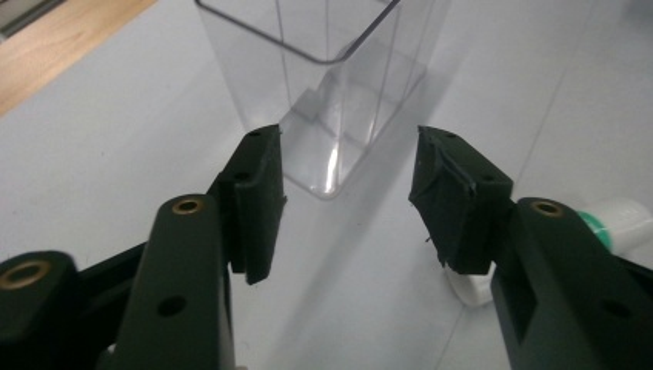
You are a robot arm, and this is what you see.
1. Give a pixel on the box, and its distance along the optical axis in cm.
(331, 100), 11 cm
